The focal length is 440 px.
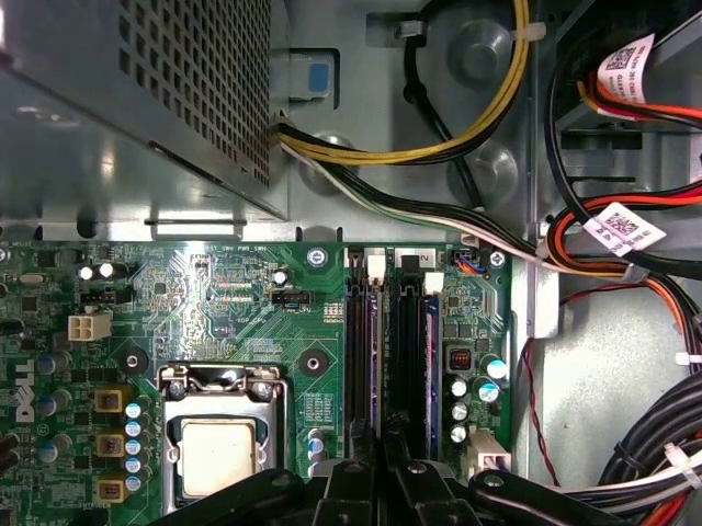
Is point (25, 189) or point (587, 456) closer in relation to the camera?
point (25, 189)

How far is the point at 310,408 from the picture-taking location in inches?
6.96

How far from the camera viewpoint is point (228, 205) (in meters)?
0.132

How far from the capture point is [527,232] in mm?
184

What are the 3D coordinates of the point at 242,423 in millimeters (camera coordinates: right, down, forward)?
(-43, 62, 173)

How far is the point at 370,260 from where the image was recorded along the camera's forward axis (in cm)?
16.5

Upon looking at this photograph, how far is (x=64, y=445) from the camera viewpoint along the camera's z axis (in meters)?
0.178

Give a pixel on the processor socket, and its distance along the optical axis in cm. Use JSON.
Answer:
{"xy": [221, 449], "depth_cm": 17.3}

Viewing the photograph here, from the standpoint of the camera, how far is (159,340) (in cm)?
17.8

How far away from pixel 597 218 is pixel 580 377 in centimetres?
10.8

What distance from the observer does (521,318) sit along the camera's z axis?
183 millimetres

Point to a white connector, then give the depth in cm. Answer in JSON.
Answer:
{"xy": [483, 449], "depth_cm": 15.7}

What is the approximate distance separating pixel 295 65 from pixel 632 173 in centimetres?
14.9

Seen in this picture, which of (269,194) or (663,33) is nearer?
(663,33)

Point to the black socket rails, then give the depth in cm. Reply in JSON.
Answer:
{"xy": [362, 363], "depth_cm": 16.0}

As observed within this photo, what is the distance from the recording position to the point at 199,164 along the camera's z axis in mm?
83

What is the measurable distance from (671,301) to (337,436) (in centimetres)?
13.0

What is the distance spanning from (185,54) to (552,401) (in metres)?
0.189

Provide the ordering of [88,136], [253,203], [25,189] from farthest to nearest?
[253,203] > [25,189] > [88,136]

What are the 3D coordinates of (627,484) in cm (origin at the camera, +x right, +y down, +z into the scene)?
(8.0, 6.3, 12.5)
